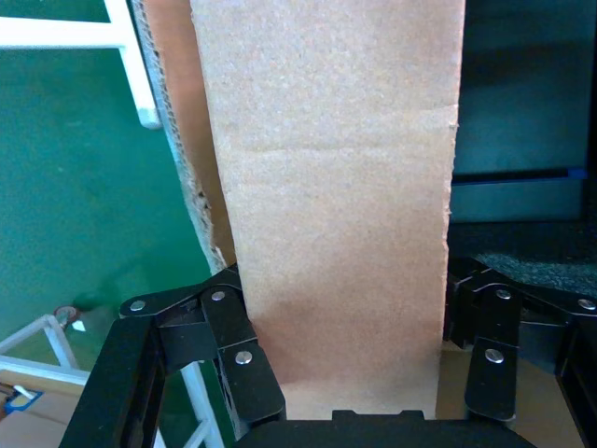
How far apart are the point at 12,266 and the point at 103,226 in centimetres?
71.0

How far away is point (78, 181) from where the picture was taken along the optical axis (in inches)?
62.57

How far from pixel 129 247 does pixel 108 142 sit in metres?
0.434

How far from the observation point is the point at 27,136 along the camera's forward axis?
158.6 centimetres

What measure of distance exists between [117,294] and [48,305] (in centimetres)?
49.1

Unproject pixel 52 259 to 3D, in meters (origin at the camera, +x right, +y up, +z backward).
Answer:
(-1.095, -0.161, -1.869)

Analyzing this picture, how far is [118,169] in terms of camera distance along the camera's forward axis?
58.64 inches

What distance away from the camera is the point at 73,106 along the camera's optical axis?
4.707 feet

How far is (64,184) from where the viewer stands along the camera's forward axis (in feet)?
5.326

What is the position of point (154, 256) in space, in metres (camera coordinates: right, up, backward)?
(-0.564, -0.127, -1.631)

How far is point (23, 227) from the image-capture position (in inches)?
72.38

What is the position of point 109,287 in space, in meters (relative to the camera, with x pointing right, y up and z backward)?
(-0.823, -0.281, -1.818)

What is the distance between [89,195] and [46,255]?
49.1cm

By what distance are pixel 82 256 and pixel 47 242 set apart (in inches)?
7.48

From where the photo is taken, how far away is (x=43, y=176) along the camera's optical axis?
1.649m

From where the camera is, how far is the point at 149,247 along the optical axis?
63.70 inches

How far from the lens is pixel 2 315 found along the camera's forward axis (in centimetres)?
224.2
